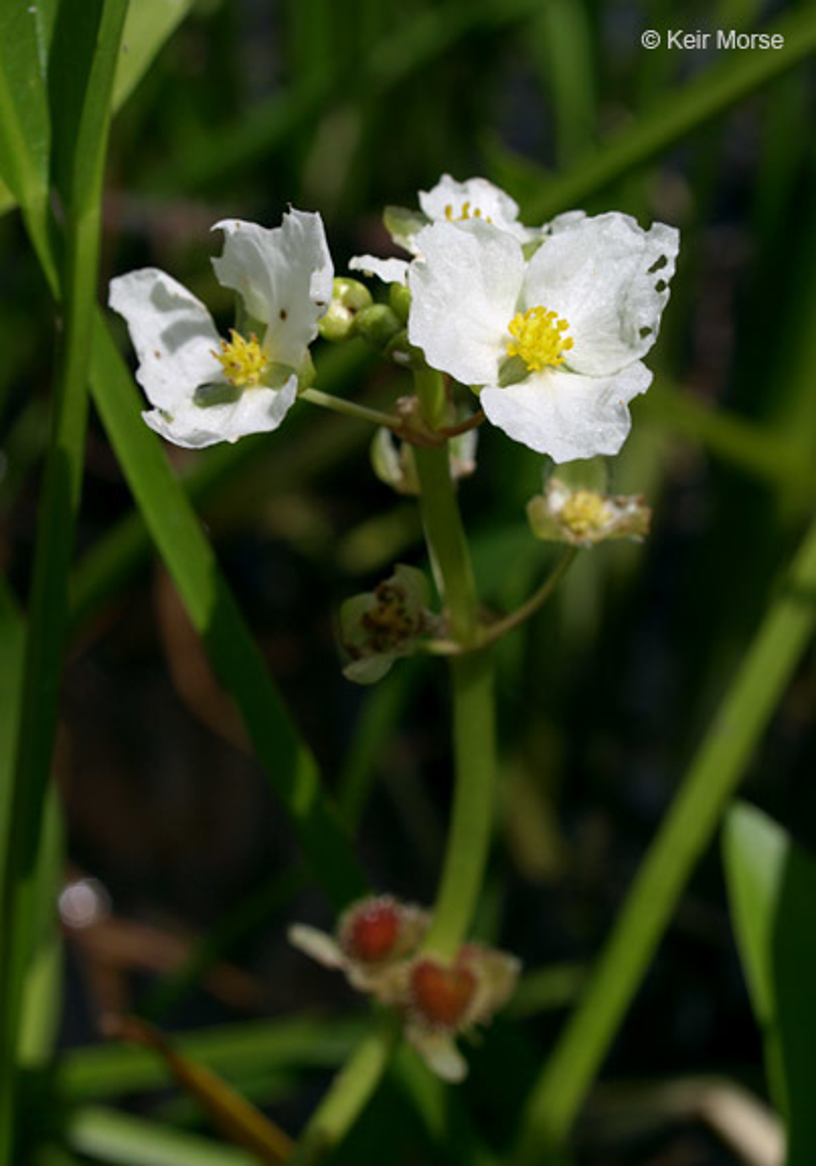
Prompt: Find the distance between the flower stalk and the camera.
Response: 165 millimeters.

Prompt: distance camera the spot at pixel x=632, y=519
Response: 161 millimeters.

Prompt: the depth at the white flower seen at x=545, y=324?
Response: 150 millimeters.

